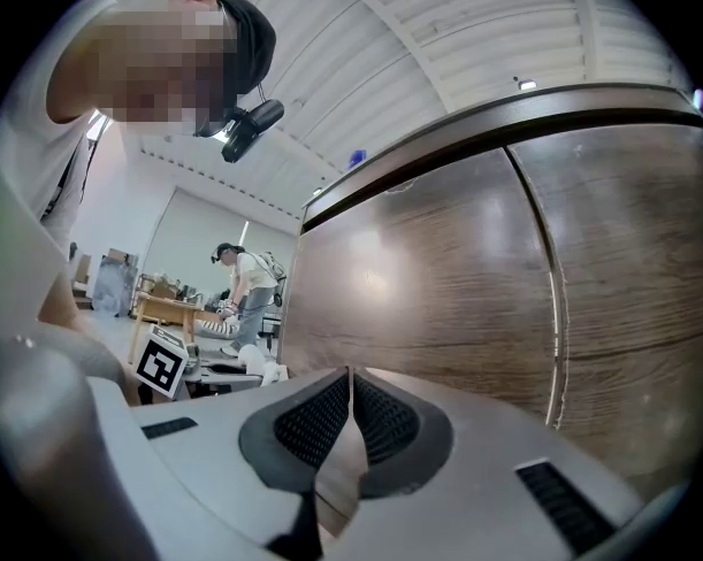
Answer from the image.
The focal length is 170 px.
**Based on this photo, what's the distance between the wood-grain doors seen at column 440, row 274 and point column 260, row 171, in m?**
They're about 3.781 m apart.

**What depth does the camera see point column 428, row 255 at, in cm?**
About 16.5 cm.

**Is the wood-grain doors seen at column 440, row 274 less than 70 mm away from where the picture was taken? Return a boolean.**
false

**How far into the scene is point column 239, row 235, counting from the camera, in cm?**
Its depth is about 359.5 cm.

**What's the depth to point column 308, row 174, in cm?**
About 282.2 cm.

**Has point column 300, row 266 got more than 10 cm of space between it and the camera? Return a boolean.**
true

